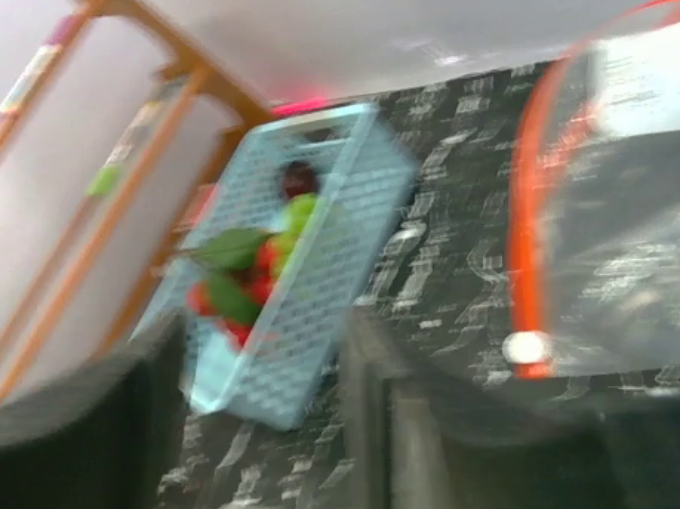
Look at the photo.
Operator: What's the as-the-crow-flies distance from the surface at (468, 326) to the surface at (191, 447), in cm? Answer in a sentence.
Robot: That's roughly 32.1 centimeters.
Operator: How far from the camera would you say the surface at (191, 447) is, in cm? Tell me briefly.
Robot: 58.0 centimeters, roughly.
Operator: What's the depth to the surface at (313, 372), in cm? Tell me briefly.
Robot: Close to 49.5 centimeters.
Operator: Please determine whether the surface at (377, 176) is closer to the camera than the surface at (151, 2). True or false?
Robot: True
